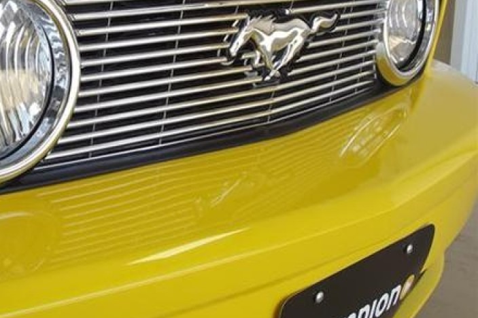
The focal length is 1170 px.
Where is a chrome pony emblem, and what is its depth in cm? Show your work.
Position in the image: (275, 41)
Edge pixels: (226, 55), (336, 20)
Span in pixels = sqrt((336 - 226)**2 + (55 - 20)**2) = 115 px
Actual span ~ 11.9 cm
Depth = focal length * actual span / span in pixels = 1170 * 11.9 / 115 = 121.1 cm
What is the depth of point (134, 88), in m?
1.124
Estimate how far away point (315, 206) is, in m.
1.088
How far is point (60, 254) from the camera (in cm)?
96.7
